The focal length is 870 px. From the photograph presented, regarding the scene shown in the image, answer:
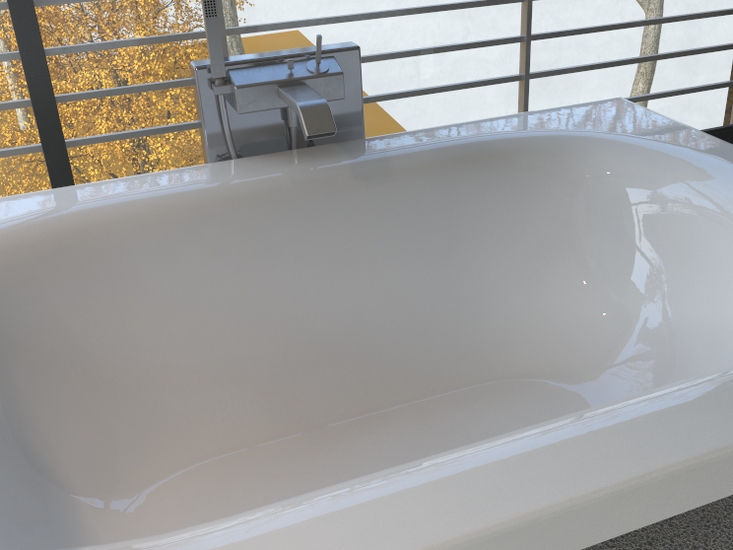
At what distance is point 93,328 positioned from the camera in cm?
183

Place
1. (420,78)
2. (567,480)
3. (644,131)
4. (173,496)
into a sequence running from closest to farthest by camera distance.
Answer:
(567,480) → (173,496) → (644,131) → (420,78)

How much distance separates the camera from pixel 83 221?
1.84 metres

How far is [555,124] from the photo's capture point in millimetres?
2192

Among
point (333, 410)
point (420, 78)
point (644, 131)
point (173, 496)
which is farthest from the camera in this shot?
point (420, 78)

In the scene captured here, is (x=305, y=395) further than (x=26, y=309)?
Yes

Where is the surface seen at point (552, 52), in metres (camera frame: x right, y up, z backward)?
(0.95, 1.14, -4.47)

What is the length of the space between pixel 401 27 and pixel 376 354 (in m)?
2.55

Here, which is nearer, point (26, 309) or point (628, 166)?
point (26, 309)

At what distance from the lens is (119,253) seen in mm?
1854

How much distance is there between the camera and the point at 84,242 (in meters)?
1.82

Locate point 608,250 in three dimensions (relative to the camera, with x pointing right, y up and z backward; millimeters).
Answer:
(577, 58, -2061)

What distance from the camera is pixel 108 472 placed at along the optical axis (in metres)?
1.75

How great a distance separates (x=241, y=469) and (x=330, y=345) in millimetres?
350

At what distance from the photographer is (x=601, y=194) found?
207cm

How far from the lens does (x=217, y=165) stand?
2.04 m

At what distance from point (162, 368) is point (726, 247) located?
1.22 m

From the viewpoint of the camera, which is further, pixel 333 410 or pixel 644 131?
pixel 644 131

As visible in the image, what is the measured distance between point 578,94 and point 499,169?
276 centimetres

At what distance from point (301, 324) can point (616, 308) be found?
737 mm

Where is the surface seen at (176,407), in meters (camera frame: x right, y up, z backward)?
(-0.40, -0.28, -1.87)

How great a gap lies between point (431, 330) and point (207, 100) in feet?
2.44

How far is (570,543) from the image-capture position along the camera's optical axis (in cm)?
102
